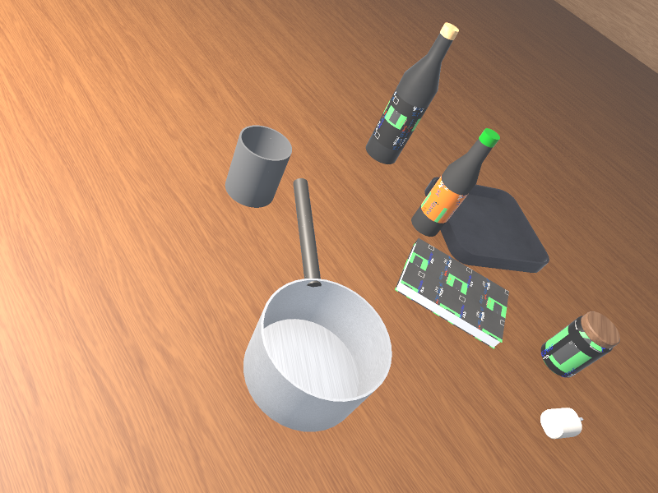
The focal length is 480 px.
How far do you reckon the pot seen at (315, 344) is from the surface at (470, 290)?
Approx. 32.7 cm.
In this picture, how far from the camera is the book seen at (454, 292)?
Approx. 83.3 cm.
If I'm looking through this camera, how far away is the surface at (574, 312)?
Approx. 96.3 cm.
how much behind the pot seen at (315, 344) is the bottle seen at (410, 101)
Approx. 27.8 cm.
Okay, the surface at (548, 419) versus the surface at (467, 103): which one's closer to the camera?
The surface at (548, 419).
Going by depth from the camera, is the surface at (307, 234) the nearer one relative to the surface at (470, 290)?
Yes.
which one is more distant the surface at (331, 297) or the surface at (372, 138)
The surface at (372, 138).
In three-dimensional space, how far apart are the book seen at (454, 292) and the bottle seen at (410, 101)?
Approx. 39.4 cm.
